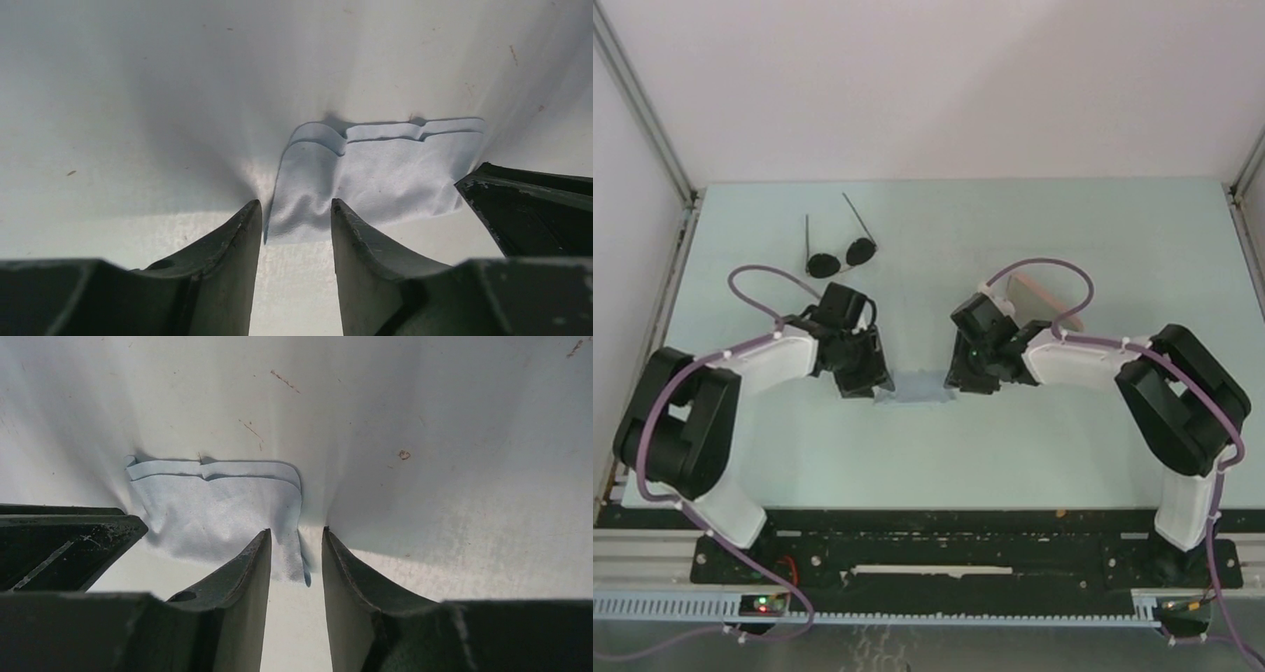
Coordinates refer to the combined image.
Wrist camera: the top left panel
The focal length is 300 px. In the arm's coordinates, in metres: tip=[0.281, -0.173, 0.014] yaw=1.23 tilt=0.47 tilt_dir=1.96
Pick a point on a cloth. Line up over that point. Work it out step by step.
Cloth: at (378, 175)
Where the gripper would land: (288, 194)
Offset right in the image ≈ 0.053 m
Offset up in the image ≈ -0.001 m
Image right, in the arm's axes = (cos(yaw), sin(yaw)) = (cos(1.23), sin(1.23)) = (0.334, 0.942)
Image up, in the arm's axes = (-sin(yaw), cos(yaw)) = (-0.942, 0.334)
Move = offset right × image right + offset up × image up = 0.053 × (0.334, 0.942) + (-0.001) × (-0.942, 0.334) = (0.019, 0.050) m
Target = tip + move = (0.281, -0.173) + (0.019, 0.050) = (0.300, -0.123) m
Distance to move = √(0.019² + 0.050²) = 0.053 m
Already lined up (within 0.02 m)? 0.053 ≥ 0.02, so no
